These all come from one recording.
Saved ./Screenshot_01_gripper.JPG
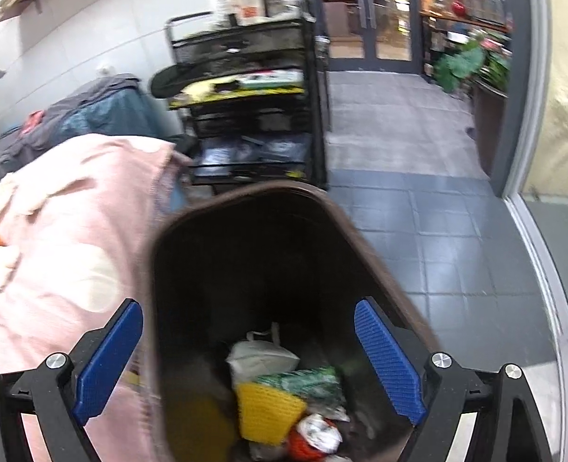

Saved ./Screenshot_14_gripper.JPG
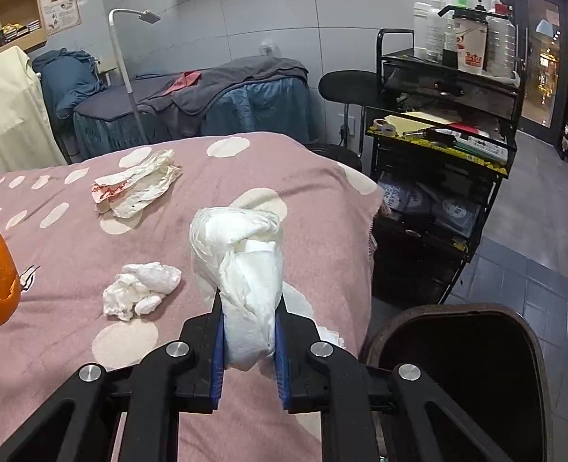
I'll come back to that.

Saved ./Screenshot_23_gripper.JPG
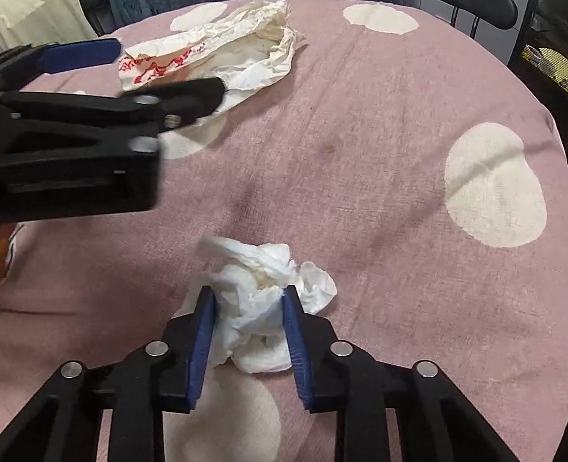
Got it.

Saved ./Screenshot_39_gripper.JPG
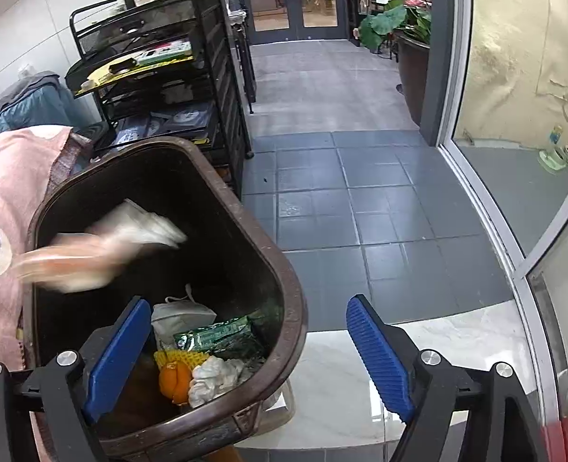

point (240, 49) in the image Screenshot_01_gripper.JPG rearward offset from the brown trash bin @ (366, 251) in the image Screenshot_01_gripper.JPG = 13.2 inches
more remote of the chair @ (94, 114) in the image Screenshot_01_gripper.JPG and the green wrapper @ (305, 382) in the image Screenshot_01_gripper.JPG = The chair
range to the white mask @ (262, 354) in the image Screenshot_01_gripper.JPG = 16.5 inches
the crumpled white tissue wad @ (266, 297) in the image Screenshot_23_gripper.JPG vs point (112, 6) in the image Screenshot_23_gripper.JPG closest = The crumpled white tissue wad @ (266, 297) in the image Screenshot_23_gripper.JPG
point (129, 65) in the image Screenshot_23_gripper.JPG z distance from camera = 6.3 inches
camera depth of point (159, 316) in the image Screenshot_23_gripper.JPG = 5.3 inches
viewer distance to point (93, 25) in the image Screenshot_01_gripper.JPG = 36.1 inches
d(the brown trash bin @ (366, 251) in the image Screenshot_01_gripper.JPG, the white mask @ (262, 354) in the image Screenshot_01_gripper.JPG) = 10.4 inches
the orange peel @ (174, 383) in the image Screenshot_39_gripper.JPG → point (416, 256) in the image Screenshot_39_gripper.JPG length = 34.0 inches
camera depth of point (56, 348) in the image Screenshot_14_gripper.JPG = 7.5 inches
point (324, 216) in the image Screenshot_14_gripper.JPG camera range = 11.5 inches
